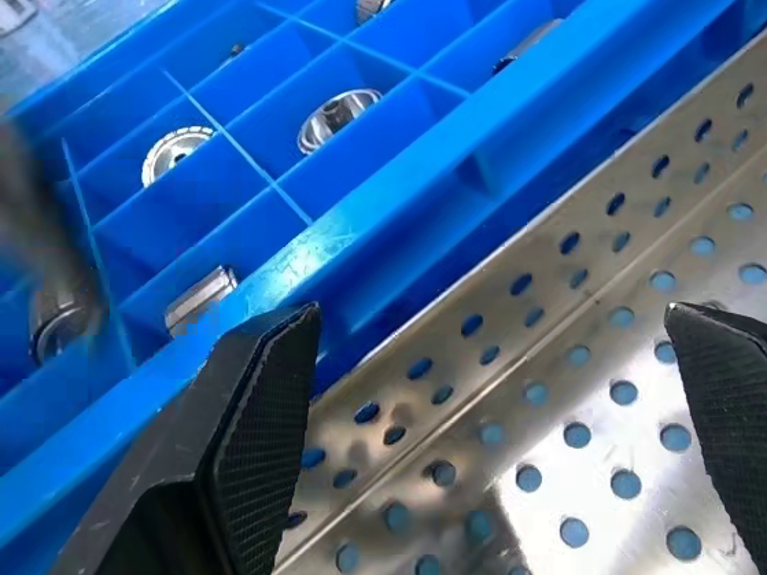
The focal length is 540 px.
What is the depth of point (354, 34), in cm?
19.1
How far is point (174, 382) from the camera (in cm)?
9.1
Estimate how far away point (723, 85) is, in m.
0.13
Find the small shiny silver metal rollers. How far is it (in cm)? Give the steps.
Position in the image: (334, 114)
Edge pixels: (298, 144), (365, 89)
Span in the image = √((365 − 298)² + (144 − 89)²) = 87 px
Physical span ≈ 2.9 cm
Depth = focal length × physical span ÷ span in the image = 540 × 2.9 ÷ 87 = 18.0 cm
